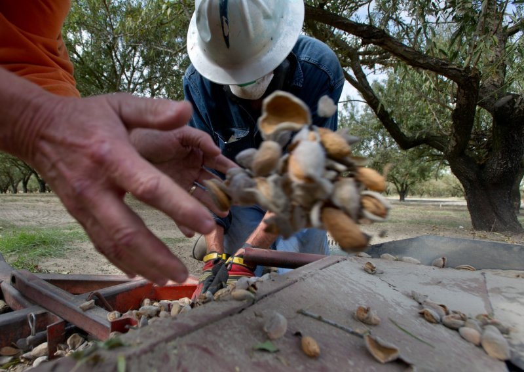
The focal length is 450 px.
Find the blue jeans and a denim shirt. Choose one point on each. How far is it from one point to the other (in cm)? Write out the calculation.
Blue jeans: pixel (289, 245), depth ≈ 129.3 cm
Denim shirt: pixel (246, 112), depth ≈ 114.4 cm
Difference in the image plane ≈ 37.9 cm
Depth difference = 129.3 - 114.4 = 14.9 cm
Distance = √(difference in the image plane² + depth difference²) = √(37.9² + 14.9²) = 40.7 cm
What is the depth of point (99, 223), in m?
0.547
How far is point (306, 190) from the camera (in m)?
0.528
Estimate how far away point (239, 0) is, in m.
0.900
